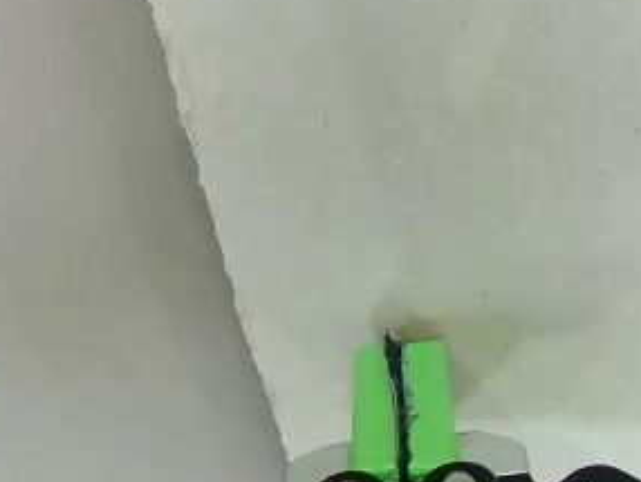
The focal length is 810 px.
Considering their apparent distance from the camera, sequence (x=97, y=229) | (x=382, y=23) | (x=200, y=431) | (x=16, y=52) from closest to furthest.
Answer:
(x=382, y=23)
(x=16, y=52)
(x=97, y=229)
(x=200, y=431)

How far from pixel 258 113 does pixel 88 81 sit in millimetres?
110

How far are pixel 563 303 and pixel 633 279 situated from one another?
0.043 feet

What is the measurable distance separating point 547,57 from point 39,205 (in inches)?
6.87

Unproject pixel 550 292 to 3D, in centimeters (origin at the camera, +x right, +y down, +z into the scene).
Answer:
(4.1, 1.0, 14.0)

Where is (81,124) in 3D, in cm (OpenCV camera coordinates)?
(-7.0, -3.3, 23.0)

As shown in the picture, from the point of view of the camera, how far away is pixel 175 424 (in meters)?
0.282

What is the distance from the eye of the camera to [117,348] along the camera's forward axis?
26.7 centimetres

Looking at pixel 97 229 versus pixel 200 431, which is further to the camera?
pixel 200 431

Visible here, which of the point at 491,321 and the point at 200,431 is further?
the point at 200,431

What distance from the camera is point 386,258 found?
14.2cm

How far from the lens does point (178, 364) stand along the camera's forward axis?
10.58 inches

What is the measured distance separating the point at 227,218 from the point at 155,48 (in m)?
0.094

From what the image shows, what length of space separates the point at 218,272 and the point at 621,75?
0.516ft

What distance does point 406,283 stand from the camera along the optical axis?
5.67 inches

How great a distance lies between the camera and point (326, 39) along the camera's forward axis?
0.125 metres

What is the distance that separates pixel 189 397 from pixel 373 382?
0.149m

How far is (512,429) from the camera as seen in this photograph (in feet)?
0.514

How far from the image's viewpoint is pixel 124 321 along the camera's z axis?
10.31 inches

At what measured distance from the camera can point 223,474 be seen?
29.2 cm

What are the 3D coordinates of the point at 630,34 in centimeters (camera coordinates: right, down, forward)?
(4.8, -3.1, 11.6)

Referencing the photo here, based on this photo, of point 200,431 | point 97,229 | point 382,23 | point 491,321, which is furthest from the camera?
point 200,431

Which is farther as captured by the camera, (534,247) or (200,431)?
(200,431)
